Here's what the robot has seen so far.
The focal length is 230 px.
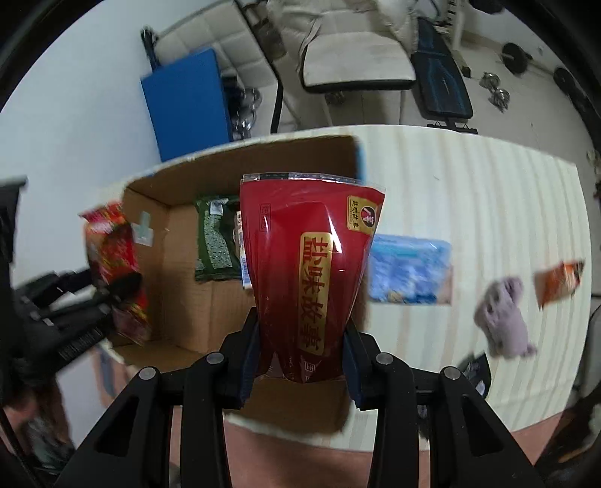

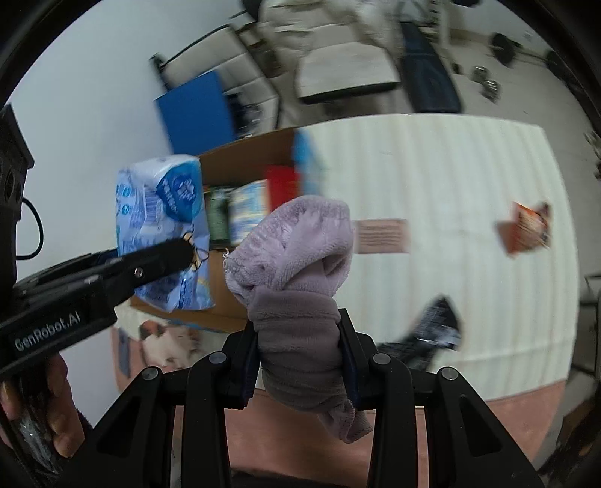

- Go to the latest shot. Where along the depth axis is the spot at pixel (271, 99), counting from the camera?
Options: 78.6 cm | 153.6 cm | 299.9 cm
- 78.6 cm
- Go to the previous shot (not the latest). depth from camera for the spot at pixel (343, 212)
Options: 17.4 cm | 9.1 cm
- 9.1 cm
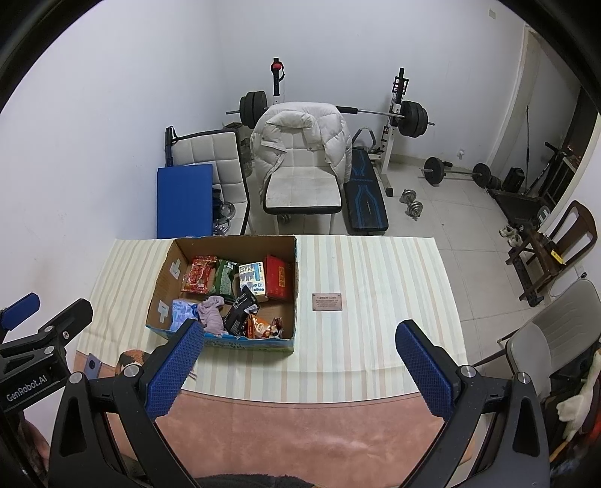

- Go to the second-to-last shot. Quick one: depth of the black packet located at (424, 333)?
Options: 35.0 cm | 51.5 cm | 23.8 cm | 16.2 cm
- 23.8 cm
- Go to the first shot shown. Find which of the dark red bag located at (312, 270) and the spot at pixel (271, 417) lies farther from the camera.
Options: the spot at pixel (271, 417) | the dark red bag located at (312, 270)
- the spot at pixel (271, 417)
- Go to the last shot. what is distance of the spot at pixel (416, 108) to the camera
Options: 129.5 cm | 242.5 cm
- 129.5 cm
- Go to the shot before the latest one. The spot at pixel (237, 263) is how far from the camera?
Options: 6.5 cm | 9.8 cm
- 9.8 cm
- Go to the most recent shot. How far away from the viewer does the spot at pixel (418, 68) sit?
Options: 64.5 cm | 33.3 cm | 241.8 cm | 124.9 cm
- 124.9 cm
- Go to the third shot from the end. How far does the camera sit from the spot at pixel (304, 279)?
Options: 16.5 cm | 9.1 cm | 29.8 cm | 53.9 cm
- 9.1 cm
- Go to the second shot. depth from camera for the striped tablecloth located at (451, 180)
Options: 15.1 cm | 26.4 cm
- 26.4 cm
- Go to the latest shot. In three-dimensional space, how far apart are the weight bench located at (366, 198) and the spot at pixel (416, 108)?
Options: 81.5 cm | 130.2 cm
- 81.5 cm
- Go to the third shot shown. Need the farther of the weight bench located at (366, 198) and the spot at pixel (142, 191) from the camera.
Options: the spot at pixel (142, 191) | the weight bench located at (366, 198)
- the weight bench located at (366, 198)
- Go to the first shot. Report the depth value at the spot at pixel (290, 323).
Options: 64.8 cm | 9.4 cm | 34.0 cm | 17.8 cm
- 9.4 cm
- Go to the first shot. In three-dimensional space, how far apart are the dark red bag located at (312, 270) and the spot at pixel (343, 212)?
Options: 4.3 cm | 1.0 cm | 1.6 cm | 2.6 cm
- 2.6 cm
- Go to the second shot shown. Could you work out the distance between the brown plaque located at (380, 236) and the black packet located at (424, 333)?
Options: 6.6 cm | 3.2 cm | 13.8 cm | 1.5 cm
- 13.8 cm
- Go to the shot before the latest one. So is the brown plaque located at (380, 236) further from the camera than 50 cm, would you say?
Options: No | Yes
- No
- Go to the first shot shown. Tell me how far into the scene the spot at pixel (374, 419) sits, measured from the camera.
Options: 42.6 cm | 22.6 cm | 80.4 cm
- 22.6 cm
